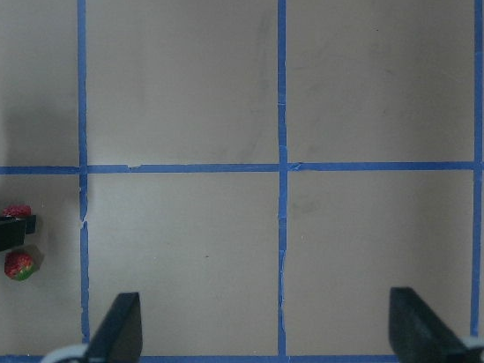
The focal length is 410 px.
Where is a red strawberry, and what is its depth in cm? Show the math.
Position in the image: (19, 263)
Opposite edges: (19, 251), (19, 280)
Apparent size = 280 − 251 = 29 px
True size ≈ 3.4 cm
Distance = focal length × true size / apparent size = 410 × 3.4 / 29 = 48.1 cm
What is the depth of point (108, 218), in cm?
50.1
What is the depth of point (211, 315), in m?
0.504
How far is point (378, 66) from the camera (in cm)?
49.1
